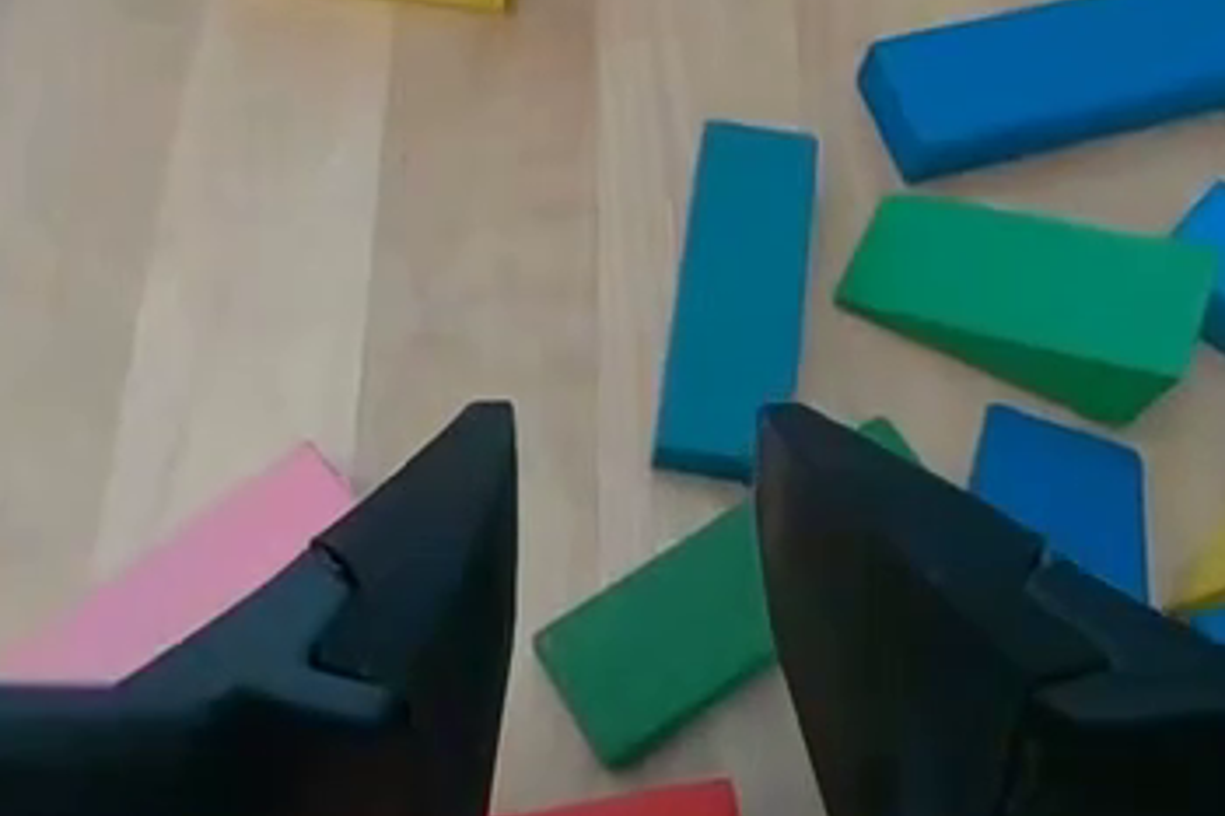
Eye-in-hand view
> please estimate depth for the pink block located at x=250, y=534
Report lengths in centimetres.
Estimated at 19.7 cm.
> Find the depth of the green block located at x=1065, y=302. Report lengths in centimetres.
Somewhere near 21.1 cm.
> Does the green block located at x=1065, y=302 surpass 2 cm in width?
Yes
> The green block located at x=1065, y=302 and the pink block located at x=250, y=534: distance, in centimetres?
It's about 15.4 cm.
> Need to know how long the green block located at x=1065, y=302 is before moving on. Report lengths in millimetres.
Around 62 mm, longest side.
